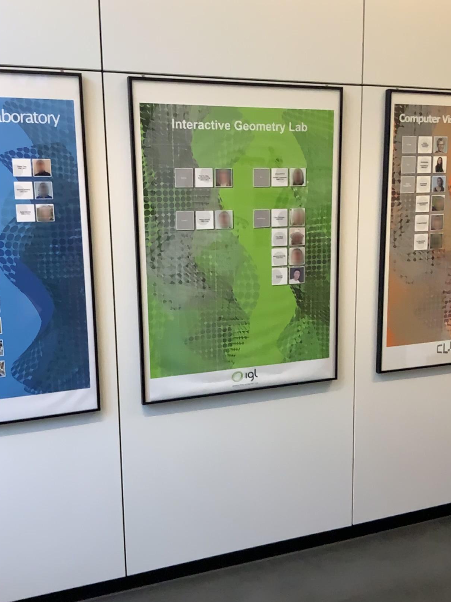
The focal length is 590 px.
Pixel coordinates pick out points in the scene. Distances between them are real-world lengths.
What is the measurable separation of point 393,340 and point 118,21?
183cm

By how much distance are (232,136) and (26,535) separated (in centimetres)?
181

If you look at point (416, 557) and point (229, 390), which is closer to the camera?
point (229, 390)

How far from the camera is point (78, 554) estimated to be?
2501mm

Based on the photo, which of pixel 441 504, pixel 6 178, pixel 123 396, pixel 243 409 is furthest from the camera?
pixel 441 504

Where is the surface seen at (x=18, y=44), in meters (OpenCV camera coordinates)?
(-0.74, -0.91, 2.11)

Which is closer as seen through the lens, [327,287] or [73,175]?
[73,175]

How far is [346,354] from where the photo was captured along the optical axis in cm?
279

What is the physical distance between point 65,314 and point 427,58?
196cm

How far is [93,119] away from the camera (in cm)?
223

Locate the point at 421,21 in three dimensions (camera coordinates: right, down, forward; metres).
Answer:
(0.88, -1.25, 2.65)

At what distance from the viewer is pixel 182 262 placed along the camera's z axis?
242 cm

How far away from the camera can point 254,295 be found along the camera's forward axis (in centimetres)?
255

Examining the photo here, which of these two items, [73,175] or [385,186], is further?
[385,186]

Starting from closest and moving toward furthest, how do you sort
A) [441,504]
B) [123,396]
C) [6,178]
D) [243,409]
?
[6,178], [123,396], [243,409], [441,504]

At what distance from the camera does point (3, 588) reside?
7.90 ft

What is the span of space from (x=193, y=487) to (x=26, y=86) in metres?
1.77

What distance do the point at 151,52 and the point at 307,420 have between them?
1724 mm

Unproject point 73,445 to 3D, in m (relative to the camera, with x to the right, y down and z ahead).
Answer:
(-0.62, 0.59, 2.41)

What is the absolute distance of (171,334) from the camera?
2.46 metres

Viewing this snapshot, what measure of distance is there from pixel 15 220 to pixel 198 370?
0.95 m

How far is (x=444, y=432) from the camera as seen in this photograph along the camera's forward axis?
307cm

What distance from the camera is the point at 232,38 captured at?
2364 millimetres
